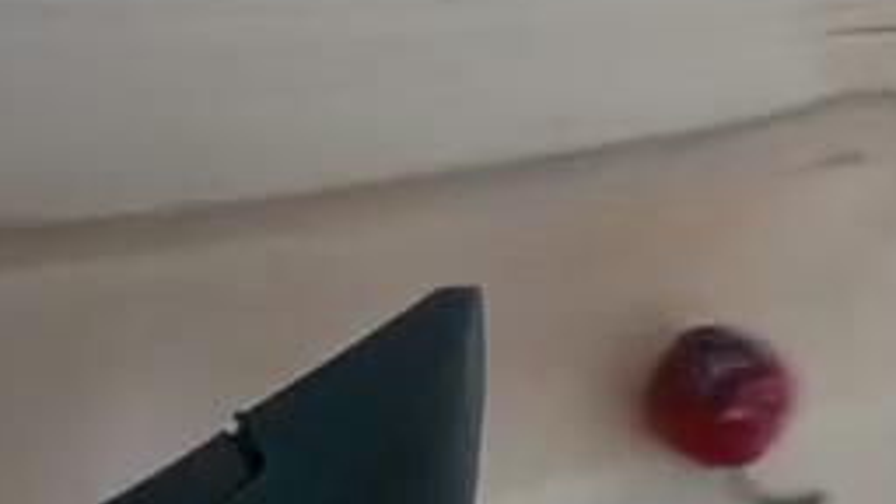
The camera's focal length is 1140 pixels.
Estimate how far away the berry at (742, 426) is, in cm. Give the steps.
True size ≈ 2.1 cm
Edge pixels: (715, 468), (787, 360)
Size in the image = sqrt((787 - 715)^2 + (468 - 360)^2) = 130 px
Depth = focal length * true size / size in the image = 1140 * 2.1 / 130 = 18.4 cm
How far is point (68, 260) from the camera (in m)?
0.14
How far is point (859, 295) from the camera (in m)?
0.22
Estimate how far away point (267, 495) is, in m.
0.07
